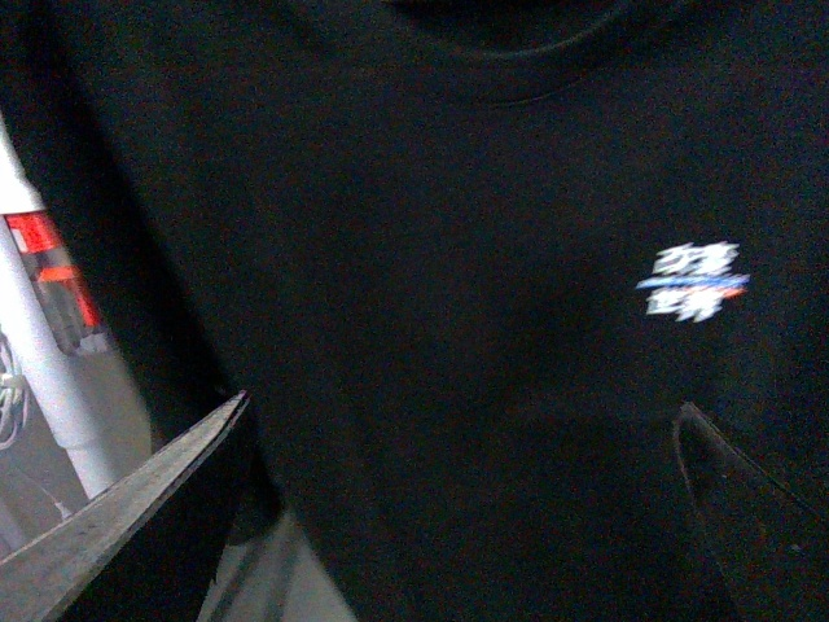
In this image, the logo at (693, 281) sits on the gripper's right.
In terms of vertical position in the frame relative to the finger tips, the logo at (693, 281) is further up.
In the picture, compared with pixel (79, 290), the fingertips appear lower.
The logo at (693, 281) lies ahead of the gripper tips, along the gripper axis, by 13.5 cm.
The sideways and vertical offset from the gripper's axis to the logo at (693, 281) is 11.9 cm to the right and 3.7 cm down.
